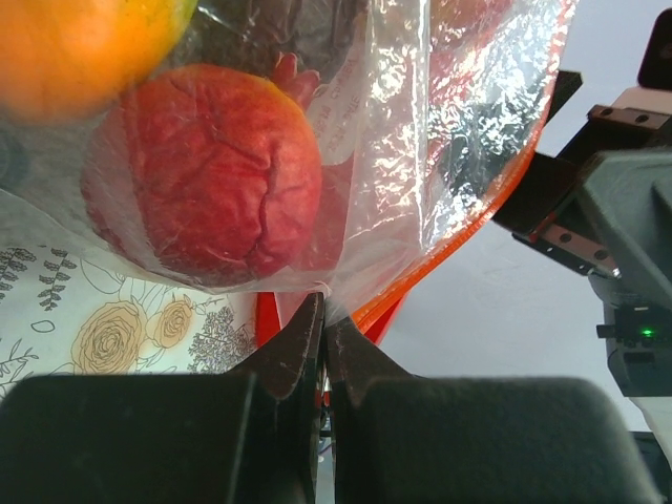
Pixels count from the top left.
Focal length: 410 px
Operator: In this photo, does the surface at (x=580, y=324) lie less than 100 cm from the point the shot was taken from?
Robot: Yes
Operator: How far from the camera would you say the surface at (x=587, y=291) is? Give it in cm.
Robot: 71.9
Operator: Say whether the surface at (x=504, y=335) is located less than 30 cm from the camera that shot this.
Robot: No
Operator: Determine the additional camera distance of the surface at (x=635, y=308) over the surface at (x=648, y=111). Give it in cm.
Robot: 5.5
